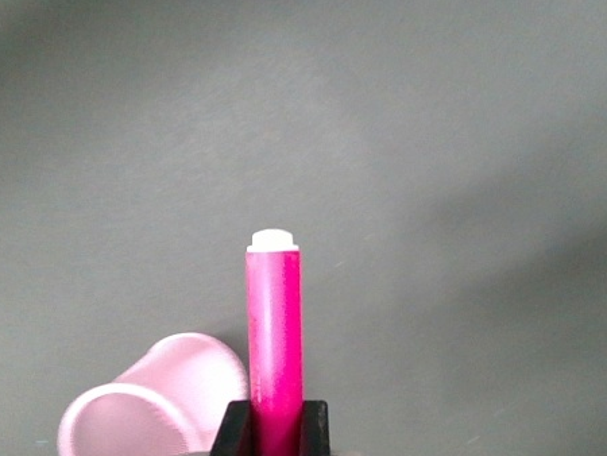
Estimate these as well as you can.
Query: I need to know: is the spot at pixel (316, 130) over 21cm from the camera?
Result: yes
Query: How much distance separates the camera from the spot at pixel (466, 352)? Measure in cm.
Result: 35.1cm
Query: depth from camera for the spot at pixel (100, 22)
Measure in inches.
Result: 14.3in
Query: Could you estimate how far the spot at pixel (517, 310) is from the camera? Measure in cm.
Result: 34.0cm
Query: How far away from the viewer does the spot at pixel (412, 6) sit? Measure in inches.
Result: 12.8in
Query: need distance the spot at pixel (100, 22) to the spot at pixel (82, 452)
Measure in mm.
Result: 281mm
